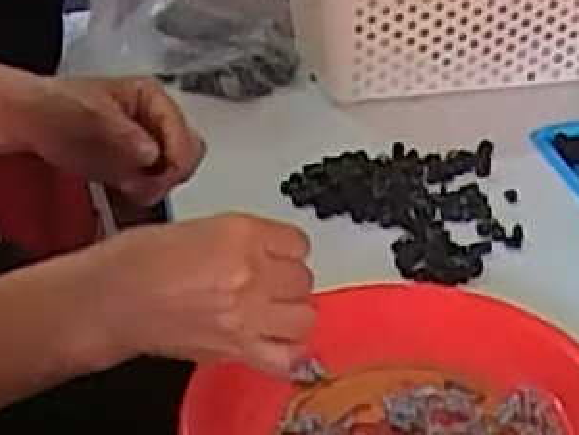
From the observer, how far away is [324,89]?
97.9 cm

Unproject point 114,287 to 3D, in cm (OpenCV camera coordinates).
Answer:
(-8.3, 3.3, 56.5)

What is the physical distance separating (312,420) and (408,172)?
274mm

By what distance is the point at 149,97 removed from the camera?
72.3 cm

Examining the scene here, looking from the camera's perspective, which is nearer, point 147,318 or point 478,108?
point 147,318

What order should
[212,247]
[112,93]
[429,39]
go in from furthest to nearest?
[429,39] → [112,93] → [212,247]

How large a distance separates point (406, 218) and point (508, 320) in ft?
0.492

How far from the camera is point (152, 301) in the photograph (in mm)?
566

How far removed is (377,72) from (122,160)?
276 millimetres

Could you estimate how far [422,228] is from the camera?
79.9cm

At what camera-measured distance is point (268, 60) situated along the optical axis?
974mm

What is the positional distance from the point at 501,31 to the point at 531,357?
0.355 metres

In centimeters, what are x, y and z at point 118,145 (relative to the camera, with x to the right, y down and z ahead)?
(-10.5, -4.5, 73.2)

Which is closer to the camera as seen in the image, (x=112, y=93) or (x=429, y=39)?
(x=112, y=93)

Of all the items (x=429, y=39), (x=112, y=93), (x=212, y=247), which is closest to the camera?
(x=212, y=247)

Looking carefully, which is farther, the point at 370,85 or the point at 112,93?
the point at 370,85

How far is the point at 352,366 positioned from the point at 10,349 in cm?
21.3

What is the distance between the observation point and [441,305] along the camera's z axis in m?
0.708

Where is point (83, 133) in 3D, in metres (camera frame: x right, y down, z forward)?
(-0.128, -0.052, 0.741)

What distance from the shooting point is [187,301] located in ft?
1.866

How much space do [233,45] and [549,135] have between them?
26.6cm

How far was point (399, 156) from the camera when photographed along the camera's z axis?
0.881 metres

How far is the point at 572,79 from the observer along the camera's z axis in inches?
38.54
